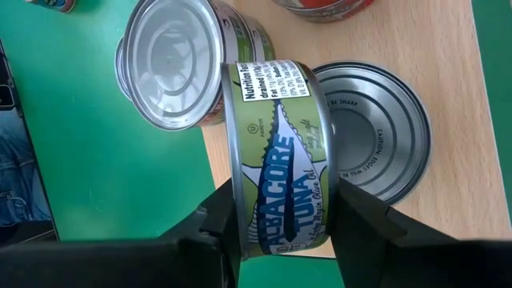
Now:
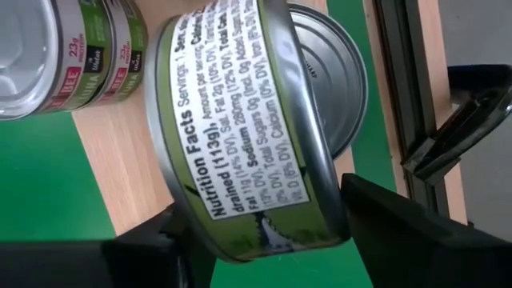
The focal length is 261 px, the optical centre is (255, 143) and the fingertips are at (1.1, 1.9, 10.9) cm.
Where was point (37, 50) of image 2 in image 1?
[203, 75]
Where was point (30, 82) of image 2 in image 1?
[193, 102]
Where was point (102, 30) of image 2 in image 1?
[248, 56]
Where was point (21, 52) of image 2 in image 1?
[190, 78]
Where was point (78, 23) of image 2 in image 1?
[234, 53]
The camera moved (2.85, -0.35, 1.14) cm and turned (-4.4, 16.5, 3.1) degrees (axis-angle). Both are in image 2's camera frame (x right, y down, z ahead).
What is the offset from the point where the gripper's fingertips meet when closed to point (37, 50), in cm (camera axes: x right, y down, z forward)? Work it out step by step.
Match in image 1: (203, 75)
Lens distortion: small
Corrected for the turn = (203, 75) rotated by (4.4, -16.5, -3.1) degrees = (110, 50)
Shift in x = 110 - 37 = 73 px
Pixels from centre = 110 - 255 = -145 px
Depth = (focal length · move right - pixels from centre · move ahead) / shift = (261 · 2.85 - (-145) · 1.14) / 73 = (743.85 - (-165.3)) / 73 = 909.15 / 73 = 12.5 cm
Right of the camera ≈ -10.6 cm
Down from the camera ≈ -4.5 cm
From the fingertips = (right, down, depth) - fingertips = (-10.6, -4.5, 12.5) - (1.1, 1.9, 10.9) = (-11.7, -6.4, 1.6) cm
Would the fingertips close on that exact spot? no
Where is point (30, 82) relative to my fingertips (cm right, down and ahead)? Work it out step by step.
Match in image 1: (193, 102)
Lens distortion: small
Corrected for the turn = (193, 102) rotated by (4.4, -16.5, -3.1) degrees = (100, 81)
Shift in x = 100 - 30 = 70 px
Pixels from centre = 100 - 255 = -155 px
Depth = (focal length · move right - pixels from centre · move ahead) / shift = (261 · 2.85 - (-155) · 1.14) / 70 = (743.85 - (-176.7)) / 70 = 920.55 / 70 = 13.2 cm
Right of the camera = (x - centre x) · depth / focal length = (30 - 255) · 13.2 / 261 = -11.4 cm
Down from the camera = (y - centre y) · depth / focal length = (82 - 143) · 13.2 / 261 = -3.1 cm
From the fingertips = (right, down, depth) - fingertips = (-11.4, -3.1, 13.2) - (1.1, 1.9, 10.9) = (-12.5, -5.0, 2.3) cm
Would the fingertips close on that exact spot? no
